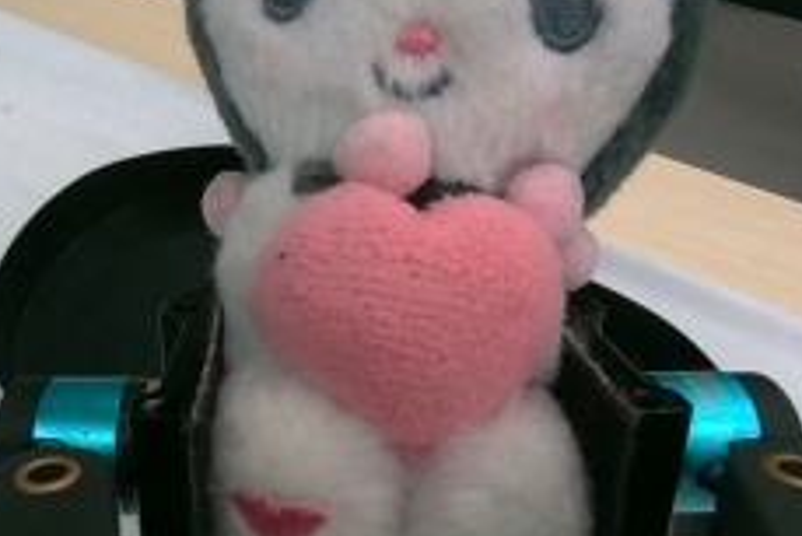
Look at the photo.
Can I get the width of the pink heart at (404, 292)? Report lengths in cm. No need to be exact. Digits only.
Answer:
2
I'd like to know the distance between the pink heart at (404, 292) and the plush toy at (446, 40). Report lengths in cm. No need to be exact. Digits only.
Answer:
2
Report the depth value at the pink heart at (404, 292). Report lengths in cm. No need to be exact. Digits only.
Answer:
6
